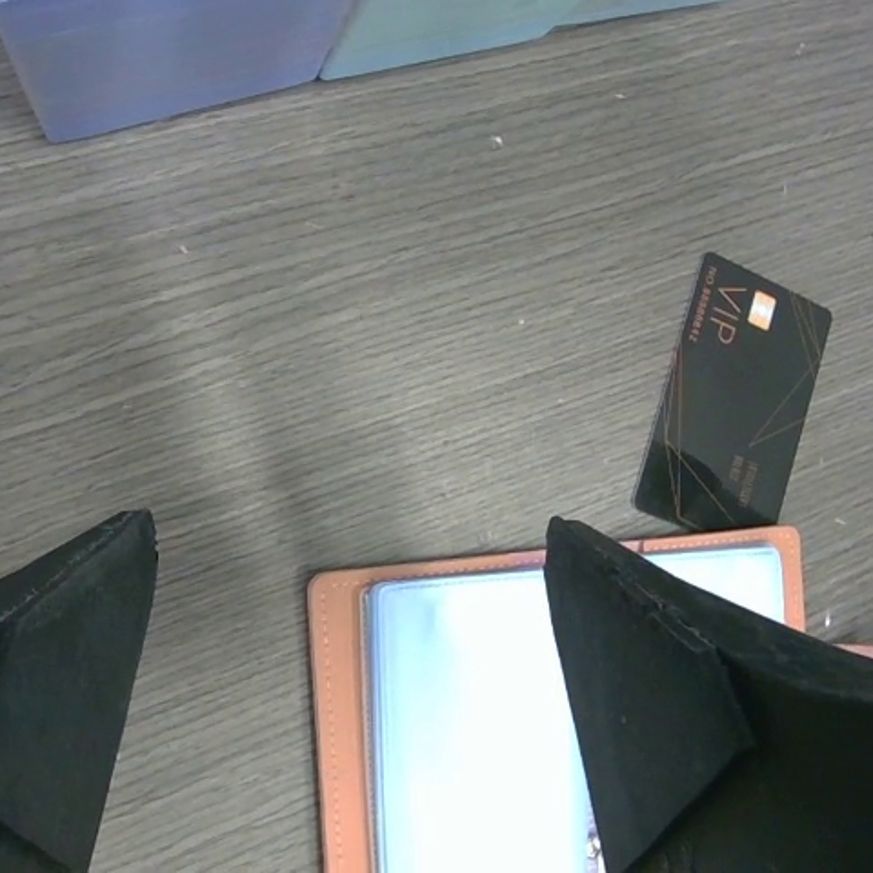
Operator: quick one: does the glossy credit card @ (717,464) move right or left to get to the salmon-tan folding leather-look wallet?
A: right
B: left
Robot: B
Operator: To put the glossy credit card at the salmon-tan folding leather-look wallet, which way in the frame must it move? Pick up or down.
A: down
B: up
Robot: A
